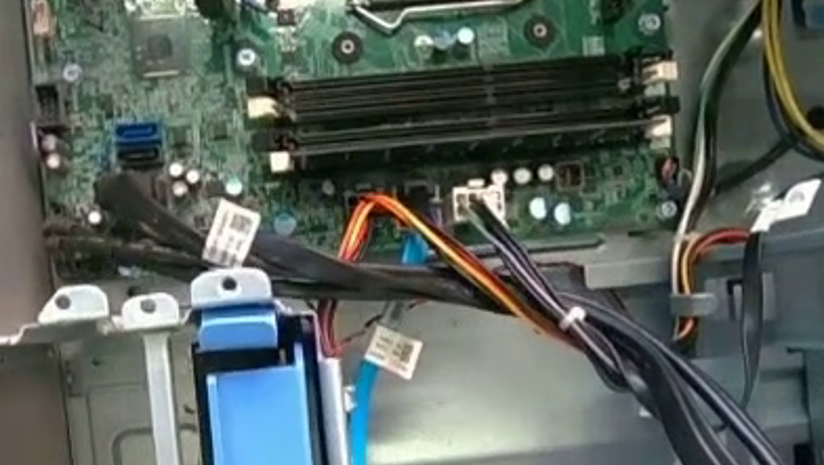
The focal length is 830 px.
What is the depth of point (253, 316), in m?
0.18
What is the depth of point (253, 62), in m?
0.31
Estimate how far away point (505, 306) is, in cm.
27.1
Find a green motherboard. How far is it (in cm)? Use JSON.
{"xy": [501, 68], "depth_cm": 31.5}
